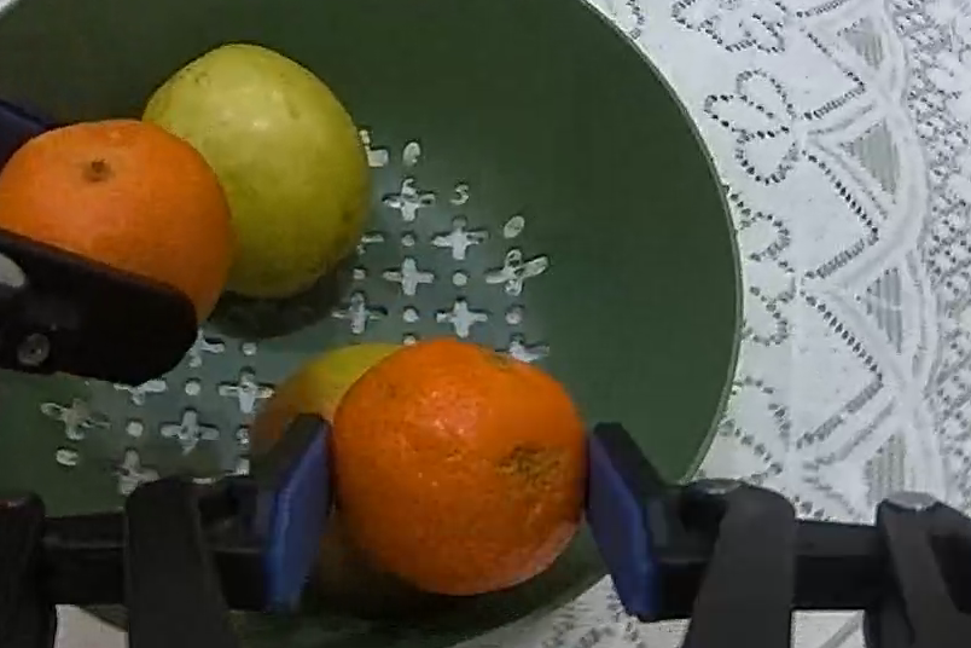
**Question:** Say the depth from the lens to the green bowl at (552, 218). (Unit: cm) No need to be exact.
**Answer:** about 27 centimetres

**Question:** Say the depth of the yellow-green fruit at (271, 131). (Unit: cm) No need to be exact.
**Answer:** about 23 centimetres

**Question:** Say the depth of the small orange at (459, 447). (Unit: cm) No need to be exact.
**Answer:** about 13 centimetres

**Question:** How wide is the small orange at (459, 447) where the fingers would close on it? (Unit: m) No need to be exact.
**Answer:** about 0.04 metres

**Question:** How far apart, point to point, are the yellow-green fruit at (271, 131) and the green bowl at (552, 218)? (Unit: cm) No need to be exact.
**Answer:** about 9 centimetres

